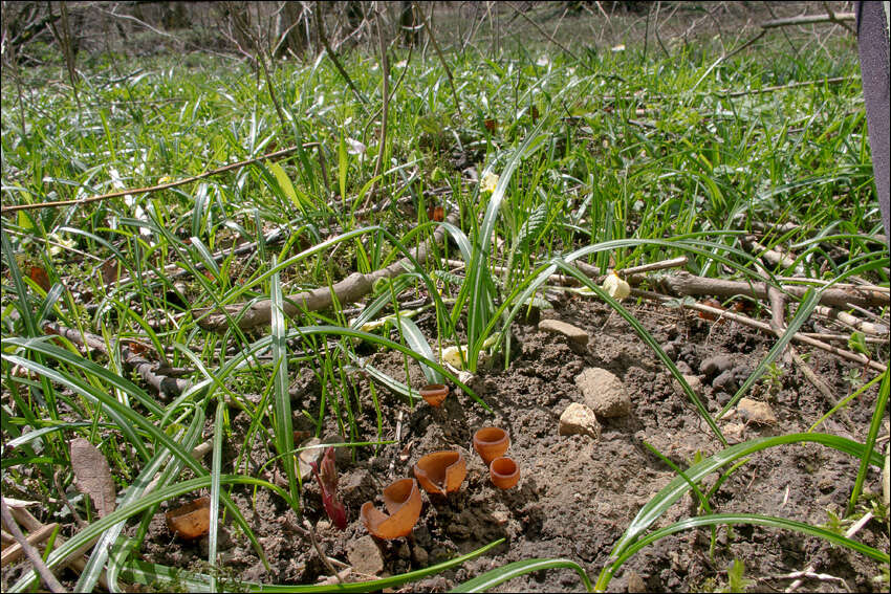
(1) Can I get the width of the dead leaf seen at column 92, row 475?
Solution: 2.2cm
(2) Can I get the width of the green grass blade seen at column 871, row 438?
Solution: 0.4cm
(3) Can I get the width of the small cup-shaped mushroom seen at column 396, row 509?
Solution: 3.4cm
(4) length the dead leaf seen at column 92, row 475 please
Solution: 4.8cm
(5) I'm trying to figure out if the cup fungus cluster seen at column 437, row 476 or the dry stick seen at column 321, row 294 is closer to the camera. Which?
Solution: The cup fungus cluster
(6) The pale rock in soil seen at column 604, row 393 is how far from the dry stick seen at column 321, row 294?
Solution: 23.1cm
